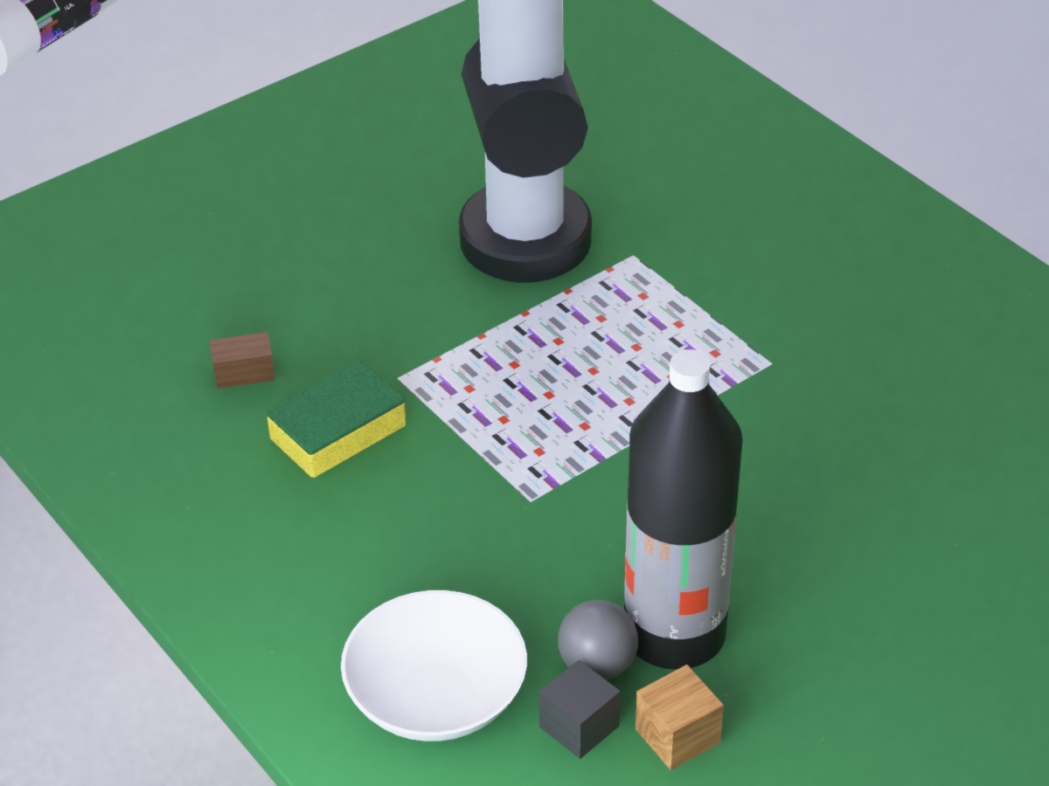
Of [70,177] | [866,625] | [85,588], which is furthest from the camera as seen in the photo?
[85,588]

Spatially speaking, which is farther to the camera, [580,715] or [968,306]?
[968,306]

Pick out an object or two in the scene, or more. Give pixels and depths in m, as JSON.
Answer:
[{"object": "bowl", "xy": [434, 665], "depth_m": 1.769}, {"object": "bottle", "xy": [682, 518], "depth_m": 1.639}]

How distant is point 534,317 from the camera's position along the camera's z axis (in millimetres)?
2093

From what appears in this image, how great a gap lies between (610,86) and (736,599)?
768 millimetres

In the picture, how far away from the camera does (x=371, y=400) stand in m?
1.96

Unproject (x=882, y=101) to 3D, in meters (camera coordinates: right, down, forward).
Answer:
(0.593, -0.483, 3.483)

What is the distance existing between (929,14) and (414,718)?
2.29 meters

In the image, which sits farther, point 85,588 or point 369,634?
point 85,588

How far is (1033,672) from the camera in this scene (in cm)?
176.1

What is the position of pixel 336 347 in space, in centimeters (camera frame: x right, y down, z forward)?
(-18.4, -4.5, 206.5)

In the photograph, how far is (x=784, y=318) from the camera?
6.850 feet

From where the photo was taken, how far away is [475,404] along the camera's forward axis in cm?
200.3

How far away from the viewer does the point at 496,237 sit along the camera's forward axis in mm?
2129

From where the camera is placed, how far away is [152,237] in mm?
2192

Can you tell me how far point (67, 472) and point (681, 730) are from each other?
2.112 ft

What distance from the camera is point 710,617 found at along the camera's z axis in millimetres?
1732

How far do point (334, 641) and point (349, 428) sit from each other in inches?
8.88
